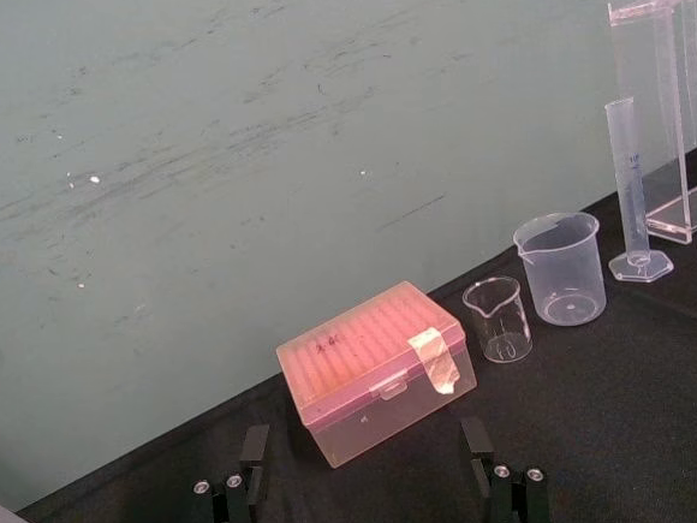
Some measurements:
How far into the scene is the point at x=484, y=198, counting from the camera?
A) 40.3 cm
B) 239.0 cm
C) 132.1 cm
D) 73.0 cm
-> D)
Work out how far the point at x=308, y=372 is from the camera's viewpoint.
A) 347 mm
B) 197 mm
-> A)
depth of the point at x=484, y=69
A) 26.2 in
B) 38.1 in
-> A)
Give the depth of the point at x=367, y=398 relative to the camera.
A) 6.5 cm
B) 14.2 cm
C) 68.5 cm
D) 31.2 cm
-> D)
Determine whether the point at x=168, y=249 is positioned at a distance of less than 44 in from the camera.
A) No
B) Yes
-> B)
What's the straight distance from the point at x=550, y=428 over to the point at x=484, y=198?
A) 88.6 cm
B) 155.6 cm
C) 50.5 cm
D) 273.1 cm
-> C)
